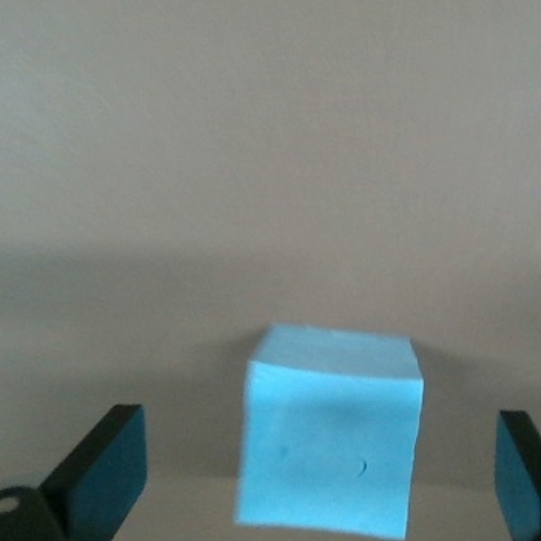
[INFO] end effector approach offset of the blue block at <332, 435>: 1.6 centimeters
